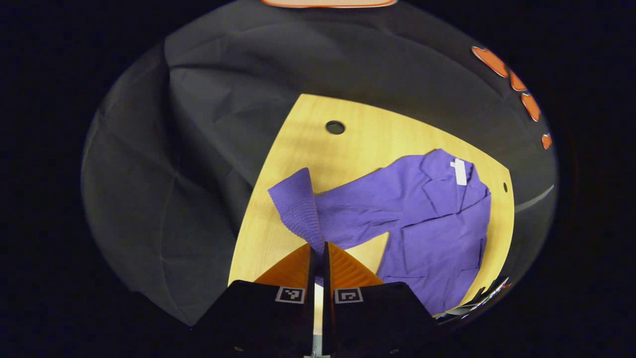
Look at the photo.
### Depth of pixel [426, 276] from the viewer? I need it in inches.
9.3

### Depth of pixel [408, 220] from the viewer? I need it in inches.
11.2

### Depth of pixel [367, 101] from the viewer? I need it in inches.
17.1

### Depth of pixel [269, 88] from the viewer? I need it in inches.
17.4

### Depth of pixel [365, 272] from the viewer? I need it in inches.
3.5

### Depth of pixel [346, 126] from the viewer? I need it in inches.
15.8

